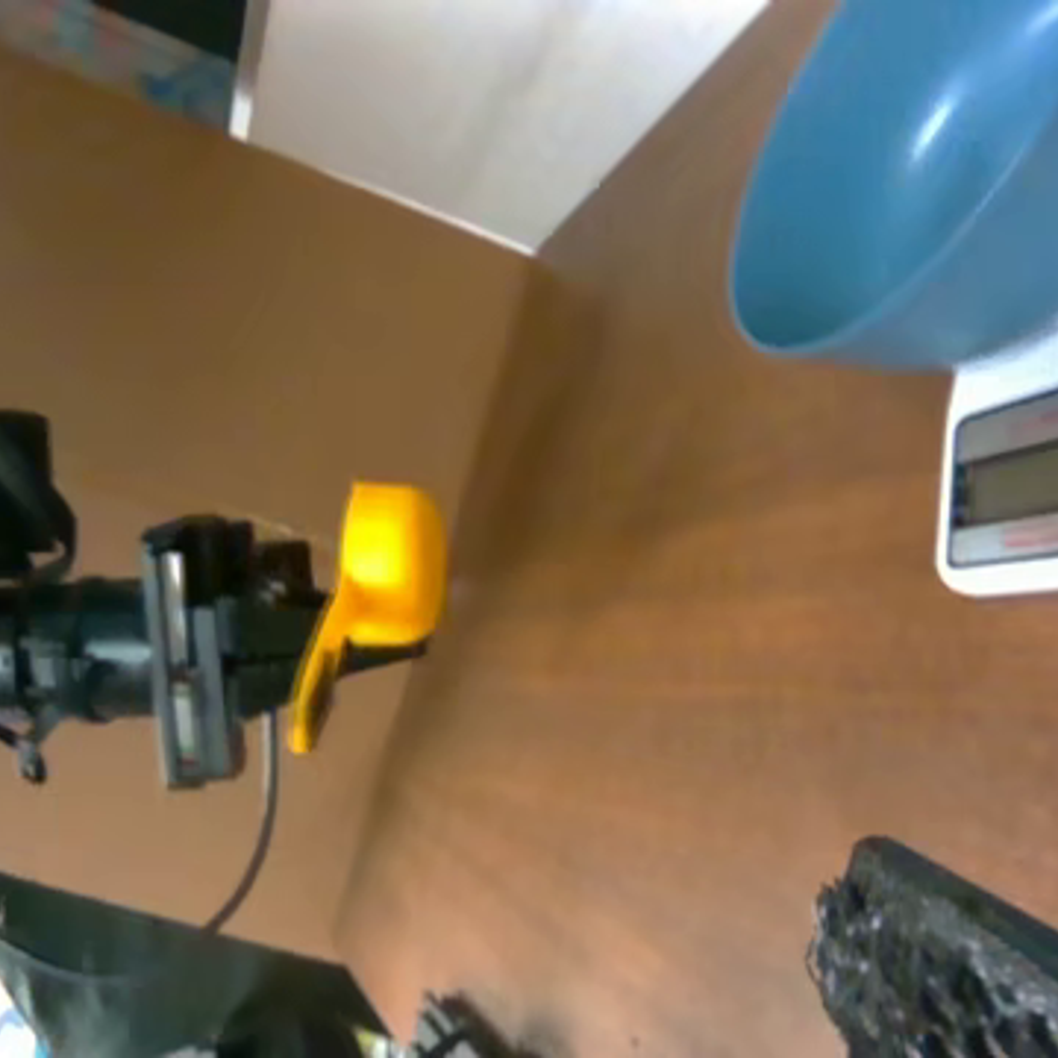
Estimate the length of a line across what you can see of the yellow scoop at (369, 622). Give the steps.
Actual size ≈ 4.2 cm
Endpoints: (325, 610), (424, 639)
Apparent size = √((424 − 325)² + (639 − 610)²) = 103 px
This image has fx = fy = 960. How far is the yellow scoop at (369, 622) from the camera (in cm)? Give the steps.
Distance from the camera = focal length × actual size ÷ apparent size = 960 × 4.2 ÷ 103 = 39.1 cm
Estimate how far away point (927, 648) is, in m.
0.34
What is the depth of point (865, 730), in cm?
35.4
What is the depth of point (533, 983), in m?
0.53
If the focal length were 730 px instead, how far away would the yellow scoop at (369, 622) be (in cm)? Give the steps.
Distance from the camera = focal length × actual size ÷ apparent size = 730 × 4.2 ÷ 103 = 29.8 cm
